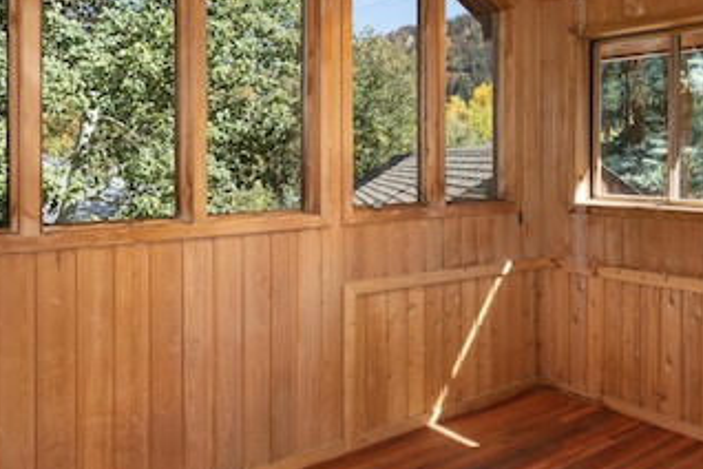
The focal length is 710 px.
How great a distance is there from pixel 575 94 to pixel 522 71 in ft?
1.13

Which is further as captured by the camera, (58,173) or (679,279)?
(679,279)

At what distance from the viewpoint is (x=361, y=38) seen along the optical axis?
11.5 feet

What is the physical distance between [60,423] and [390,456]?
1.42 meters

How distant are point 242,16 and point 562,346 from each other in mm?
2589

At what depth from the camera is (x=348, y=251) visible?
11.4 feet

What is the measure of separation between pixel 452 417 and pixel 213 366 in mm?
1419

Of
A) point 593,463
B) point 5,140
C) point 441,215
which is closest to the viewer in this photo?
point 5,140

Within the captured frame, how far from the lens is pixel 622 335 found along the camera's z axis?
3.79 metres

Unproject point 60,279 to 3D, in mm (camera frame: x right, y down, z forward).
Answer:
(-1009, 150, 2789)

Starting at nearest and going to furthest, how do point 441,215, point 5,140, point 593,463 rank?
point 5,140 → point 593,463 → point 441,215

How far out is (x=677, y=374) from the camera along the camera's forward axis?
11.5 feet

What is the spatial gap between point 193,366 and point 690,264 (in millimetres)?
2385

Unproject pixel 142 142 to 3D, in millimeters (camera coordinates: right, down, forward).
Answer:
(-799, -372, 2975)

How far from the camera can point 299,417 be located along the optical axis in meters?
3.41

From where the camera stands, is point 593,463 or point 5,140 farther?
point 593,463

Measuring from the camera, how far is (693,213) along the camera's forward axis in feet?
10.9

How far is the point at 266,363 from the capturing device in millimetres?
3291

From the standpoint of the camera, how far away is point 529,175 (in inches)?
163

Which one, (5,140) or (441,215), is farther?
(441,215)

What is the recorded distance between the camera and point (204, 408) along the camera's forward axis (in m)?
3.14

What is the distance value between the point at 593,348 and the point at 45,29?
122 inches

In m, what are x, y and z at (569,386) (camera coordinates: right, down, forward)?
(1.31, 0.90, 4.14)
